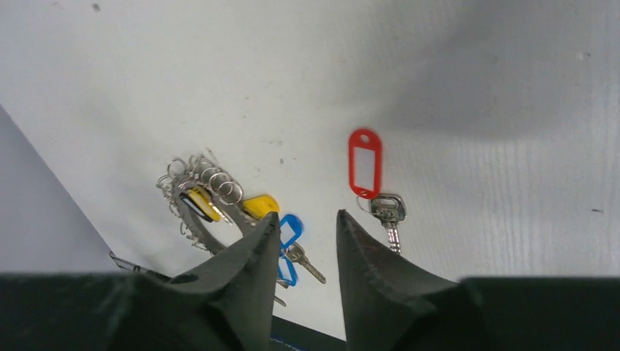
[request] Suppose the yellow tag at x=261, y=205 slid a tiny bit left within the picture. Would its on-screen distance from the red tag at x=365, y=146 grow?
[reply] yes
[request] Would telling the robot to swing its gripper rightward in the camera frame send it away from it or toward it, with respect to the yellow tag at x=261, y=205?
[reply] away from it
